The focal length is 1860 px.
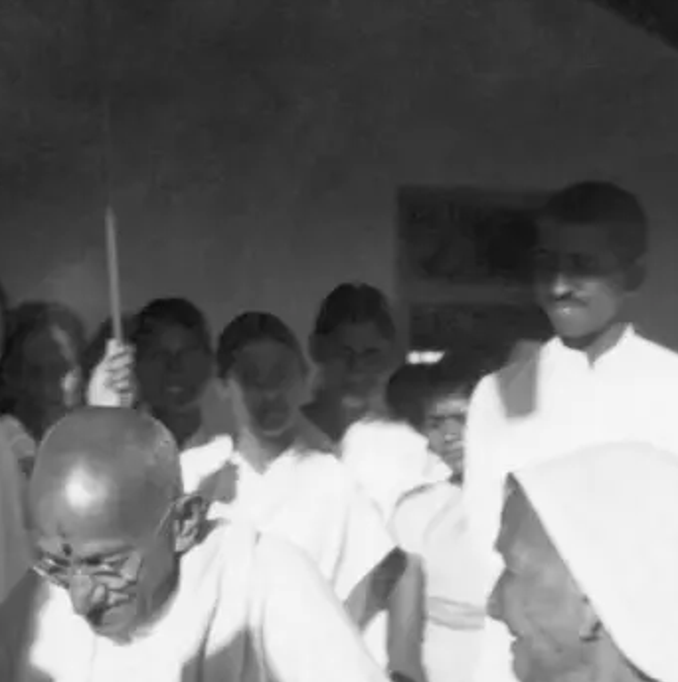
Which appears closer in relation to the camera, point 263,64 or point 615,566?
point 615,566

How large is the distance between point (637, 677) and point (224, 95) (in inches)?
50.3

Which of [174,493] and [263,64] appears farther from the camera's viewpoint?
[263,64]

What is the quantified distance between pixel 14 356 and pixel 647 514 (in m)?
1.29

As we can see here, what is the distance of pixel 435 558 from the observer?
2959 mm

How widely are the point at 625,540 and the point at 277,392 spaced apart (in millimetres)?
1075

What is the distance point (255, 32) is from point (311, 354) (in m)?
0.52

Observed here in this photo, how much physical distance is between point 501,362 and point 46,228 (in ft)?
2.47

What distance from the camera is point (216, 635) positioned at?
8.15ft

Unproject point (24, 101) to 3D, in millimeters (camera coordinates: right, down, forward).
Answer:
(-508, -387, 3002)

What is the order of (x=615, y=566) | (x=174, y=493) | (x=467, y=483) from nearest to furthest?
(x=615, y=566)
(x=174, y=493)
(x=467, y=483)

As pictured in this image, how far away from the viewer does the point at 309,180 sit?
2.95 metres

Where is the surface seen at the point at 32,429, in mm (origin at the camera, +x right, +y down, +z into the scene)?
(-498, 144, 3007)

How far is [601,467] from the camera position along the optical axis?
2.13 m

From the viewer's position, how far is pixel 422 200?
292 centimetres

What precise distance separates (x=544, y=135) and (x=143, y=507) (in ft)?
3.07

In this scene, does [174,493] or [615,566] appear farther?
[174,493]

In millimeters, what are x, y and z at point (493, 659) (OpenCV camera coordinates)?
(227, 469, 2737)

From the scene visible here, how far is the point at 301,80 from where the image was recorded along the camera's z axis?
9.78ft

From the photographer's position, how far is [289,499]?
3040 millimetres

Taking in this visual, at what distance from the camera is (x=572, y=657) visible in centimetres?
212

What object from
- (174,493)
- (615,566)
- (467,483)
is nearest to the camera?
(615,566)

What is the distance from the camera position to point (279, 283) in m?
2.96
